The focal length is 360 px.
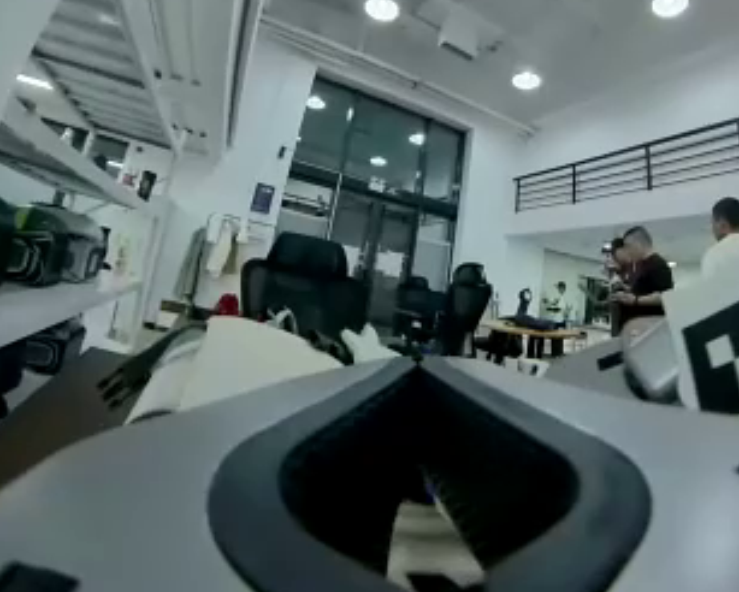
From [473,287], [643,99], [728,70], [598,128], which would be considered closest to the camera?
[473,287]

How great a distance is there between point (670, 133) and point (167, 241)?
790.6 cm

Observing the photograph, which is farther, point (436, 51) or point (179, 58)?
point (436, 51)

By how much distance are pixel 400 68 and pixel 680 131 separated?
16.330 feet

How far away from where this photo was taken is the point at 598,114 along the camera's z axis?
17.730 feet

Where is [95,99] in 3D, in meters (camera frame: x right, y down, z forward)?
(-1.402, -0.856, 1.413)

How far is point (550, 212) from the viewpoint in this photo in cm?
632.9

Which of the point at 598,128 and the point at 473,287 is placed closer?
the point at 473,287

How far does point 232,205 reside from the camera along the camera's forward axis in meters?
5.31

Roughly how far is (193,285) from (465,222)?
4.95 m

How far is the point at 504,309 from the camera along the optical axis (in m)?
7.33

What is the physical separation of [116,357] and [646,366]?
2.595 feet

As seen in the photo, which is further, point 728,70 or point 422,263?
point 422,263

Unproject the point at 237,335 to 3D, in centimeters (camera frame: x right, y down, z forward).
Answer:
(-10.9, 3.6, 30.7)

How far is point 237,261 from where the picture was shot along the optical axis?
5348mm

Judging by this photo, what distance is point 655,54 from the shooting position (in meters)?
4.24

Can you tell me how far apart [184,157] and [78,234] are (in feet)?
14.55

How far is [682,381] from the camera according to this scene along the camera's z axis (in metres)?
0.11

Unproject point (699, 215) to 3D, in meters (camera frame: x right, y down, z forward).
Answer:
(4.587, -0.814, 3.832)

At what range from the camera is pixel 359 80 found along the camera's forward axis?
227.01 inches

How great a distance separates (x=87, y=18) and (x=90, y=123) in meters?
1.43

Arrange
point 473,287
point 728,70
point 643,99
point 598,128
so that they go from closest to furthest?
1. point 473,287
2. point 728,70
3. point 643,99
4. point 598,128

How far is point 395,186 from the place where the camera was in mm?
6600
